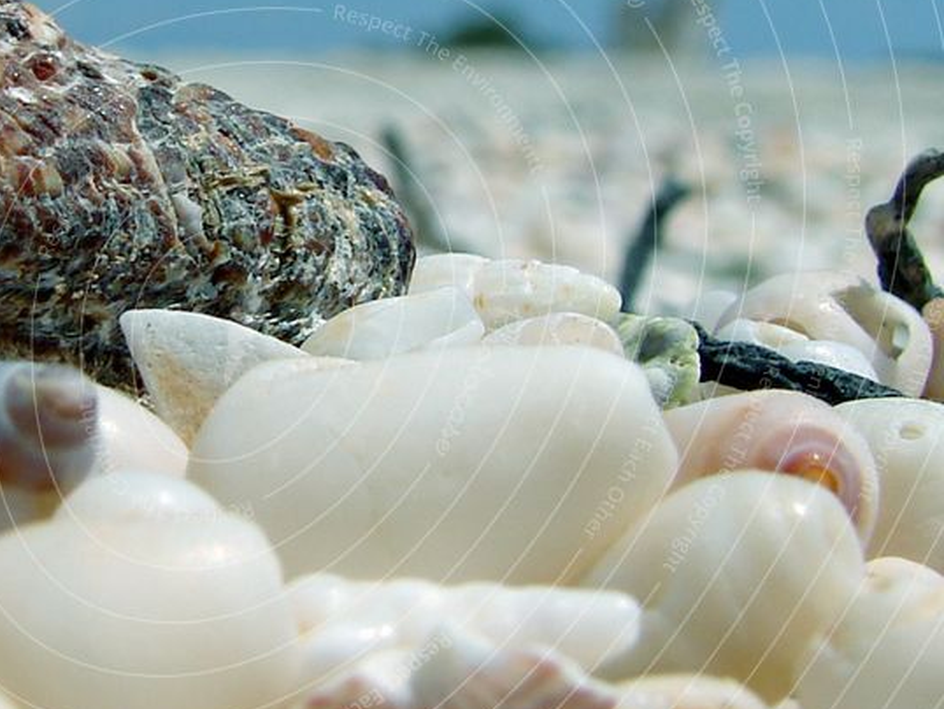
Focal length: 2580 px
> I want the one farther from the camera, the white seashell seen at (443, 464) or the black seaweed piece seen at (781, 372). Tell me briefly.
The black seaweed piece, by depth.
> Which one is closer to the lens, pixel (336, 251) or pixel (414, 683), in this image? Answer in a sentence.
Pixel (414, 683) is closer.
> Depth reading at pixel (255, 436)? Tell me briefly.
Depth: 79 mm.
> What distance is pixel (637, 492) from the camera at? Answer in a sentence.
I'd estimate 76 mm.
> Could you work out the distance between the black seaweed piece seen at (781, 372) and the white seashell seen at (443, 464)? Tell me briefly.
Straight line: 27 mm.
